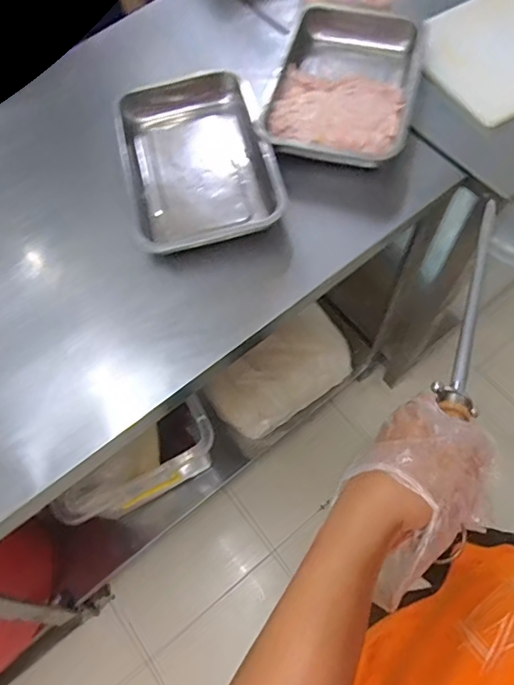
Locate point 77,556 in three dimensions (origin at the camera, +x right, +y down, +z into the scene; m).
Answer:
(-0.448, 0.534, 1.237)

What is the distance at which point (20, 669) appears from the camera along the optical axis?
3.936 feet

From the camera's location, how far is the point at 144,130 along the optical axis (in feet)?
2.570

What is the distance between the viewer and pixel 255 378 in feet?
3.795

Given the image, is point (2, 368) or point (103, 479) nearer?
point (2, 368)

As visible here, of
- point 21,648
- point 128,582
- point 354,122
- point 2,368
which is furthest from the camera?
point 128,582

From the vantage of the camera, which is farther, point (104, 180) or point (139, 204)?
point (104, 180)

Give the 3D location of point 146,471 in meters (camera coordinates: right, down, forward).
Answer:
(-0.250, 0.291, 1.122)

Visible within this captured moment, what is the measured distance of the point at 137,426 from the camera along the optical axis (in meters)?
1.106

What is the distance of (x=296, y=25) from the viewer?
796 millimetres

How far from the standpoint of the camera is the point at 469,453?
0.314m

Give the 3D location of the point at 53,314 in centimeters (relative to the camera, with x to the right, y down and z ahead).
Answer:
(-40.6, -5.6, 99.1)

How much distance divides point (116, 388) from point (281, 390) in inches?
14.89

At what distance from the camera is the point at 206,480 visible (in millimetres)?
1337

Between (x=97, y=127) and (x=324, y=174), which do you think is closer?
(x=324, y=174)

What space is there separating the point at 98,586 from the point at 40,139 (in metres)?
1.060

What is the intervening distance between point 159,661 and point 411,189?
124.8cm

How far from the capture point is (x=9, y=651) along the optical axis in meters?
1.123

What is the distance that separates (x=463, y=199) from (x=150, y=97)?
51.0cm

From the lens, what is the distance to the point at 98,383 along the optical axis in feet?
3.363

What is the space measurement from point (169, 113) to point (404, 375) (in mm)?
949

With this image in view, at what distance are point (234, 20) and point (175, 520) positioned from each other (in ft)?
3.811

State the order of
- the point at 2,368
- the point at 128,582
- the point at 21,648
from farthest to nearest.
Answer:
the point at 128,582 → the point at 21,648 → the point at 2,368
